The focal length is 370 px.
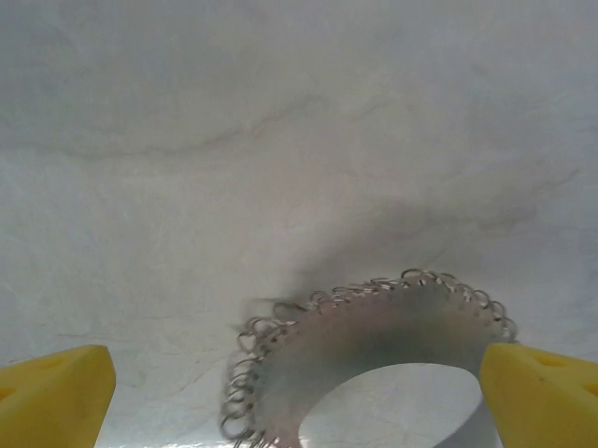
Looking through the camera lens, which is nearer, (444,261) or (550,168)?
(444,261)

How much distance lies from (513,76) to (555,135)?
8.9 cm

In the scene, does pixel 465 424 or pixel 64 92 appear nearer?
pixel 64 92

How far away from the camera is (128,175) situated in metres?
0.226

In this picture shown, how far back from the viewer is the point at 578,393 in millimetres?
68

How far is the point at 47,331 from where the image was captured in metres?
0.205

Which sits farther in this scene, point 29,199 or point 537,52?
point 537,52

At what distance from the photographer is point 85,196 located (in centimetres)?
21.6

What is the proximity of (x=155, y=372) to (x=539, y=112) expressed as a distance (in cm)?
45.1

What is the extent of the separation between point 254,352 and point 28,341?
0.436 ft

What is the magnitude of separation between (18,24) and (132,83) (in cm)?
6.4

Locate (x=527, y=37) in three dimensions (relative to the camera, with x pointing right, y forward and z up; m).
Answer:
(0.255, 0.396, 0.205)

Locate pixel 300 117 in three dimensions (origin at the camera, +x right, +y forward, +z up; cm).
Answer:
(0.5, 27.7, 8.2)

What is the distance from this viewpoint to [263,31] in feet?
0.878

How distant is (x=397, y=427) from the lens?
30.1 centimetres

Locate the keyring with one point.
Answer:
(375,328)

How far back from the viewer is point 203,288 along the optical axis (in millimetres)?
242

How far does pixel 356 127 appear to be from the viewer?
11.72 inches
